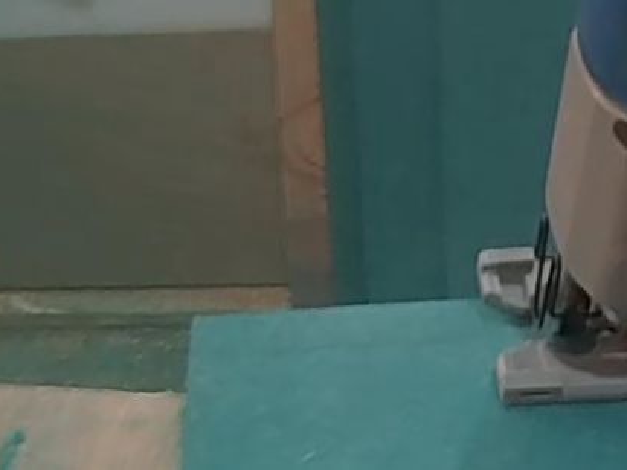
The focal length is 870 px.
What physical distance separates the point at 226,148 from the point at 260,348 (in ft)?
2.944

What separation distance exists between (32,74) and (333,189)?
0.438m

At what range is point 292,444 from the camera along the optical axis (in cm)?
32.4

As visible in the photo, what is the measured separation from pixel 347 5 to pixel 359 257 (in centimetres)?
33.4

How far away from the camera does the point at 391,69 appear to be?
44.18 inches

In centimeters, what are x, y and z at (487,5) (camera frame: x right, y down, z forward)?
(21.5, -28.4, 108.0)

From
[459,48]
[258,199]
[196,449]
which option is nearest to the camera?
[196,449]

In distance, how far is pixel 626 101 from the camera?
232 mm

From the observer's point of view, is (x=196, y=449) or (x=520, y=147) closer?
(x=196, y=449)

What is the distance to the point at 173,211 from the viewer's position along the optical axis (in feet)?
4.157

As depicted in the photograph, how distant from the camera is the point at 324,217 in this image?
119.0 centimetres

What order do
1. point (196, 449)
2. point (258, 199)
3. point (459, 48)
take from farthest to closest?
point (258, 199) > point (459, 48) > point (196, 449)

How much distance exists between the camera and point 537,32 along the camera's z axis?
42.69 inches

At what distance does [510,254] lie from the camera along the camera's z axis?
360mm

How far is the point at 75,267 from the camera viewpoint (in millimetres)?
1301

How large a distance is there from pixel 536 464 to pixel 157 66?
97.2 cm

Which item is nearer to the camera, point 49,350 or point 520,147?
point 520,147

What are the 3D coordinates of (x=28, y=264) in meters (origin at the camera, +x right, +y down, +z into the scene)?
(-0.422, 0.044, 1.292)

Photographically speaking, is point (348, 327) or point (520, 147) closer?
point (348, 327)

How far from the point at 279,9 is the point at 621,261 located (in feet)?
2.957

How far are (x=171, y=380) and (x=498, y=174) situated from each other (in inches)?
20.51

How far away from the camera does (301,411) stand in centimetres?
33.2

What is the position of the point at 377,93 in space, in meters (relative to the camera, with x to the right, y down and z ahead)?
(0.083, -0.183, 1.134)
